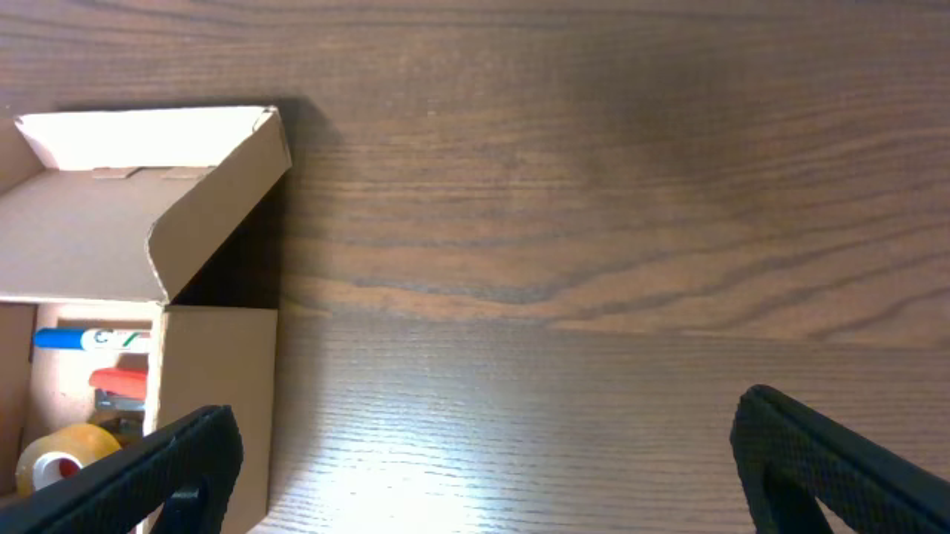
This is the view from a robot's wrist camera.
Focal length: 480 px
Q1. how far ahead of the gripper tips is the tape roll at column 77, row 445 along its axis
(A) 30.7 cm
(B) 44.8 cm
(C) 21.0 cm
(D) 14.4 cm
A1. D

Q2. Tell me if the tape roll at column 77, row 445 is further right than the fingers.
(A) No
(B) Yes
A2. A

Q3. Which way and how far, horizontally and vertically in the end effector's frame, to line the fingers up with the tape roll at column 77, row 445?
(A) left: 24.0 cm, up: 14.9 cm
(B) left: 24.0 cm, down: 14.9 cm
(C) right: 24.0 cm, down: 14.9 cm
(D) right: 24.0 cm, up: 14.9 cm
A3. B

